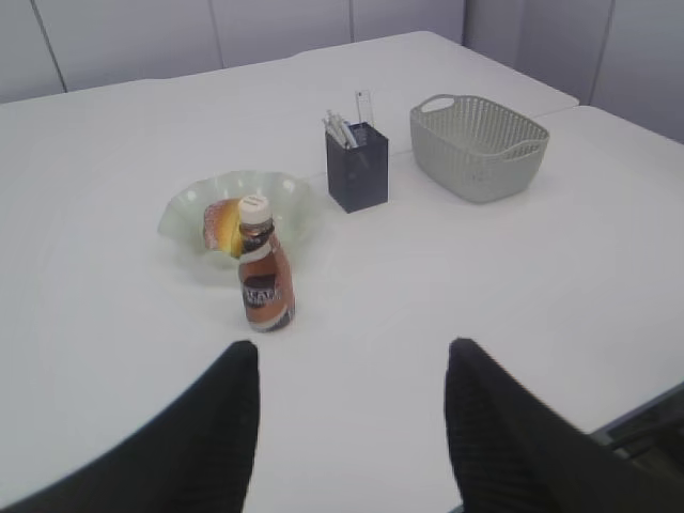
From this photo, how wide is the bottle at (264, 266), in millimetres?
50
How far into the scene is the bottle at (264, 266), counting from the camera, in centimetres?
55
